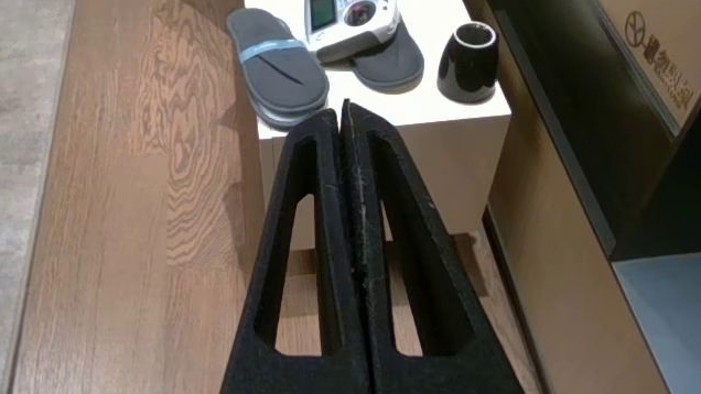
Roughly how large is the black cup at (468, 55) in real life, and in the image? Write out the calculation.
Actual span ≈ 12.2 cm
Endpoints: (464, 102), (472, 23)
Apparent span = √((472 - 464)² + (102 - 23)²) = 79 px
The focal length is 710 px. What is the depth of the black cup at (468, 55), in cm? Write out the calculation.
Depth = focal length · actual span / apparent span = 710 · 12.2 / 79 = 109.6 cm
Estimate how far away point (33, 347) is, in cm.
126.2
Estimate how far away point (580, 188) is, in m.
1.005
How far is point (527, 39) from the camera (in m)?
1.178
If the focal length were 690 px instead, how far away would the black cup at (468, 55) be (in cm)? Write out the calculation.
Depth = focal length · actual span / apparent span = 690 · 12.2 / 79 = 106.6 cm
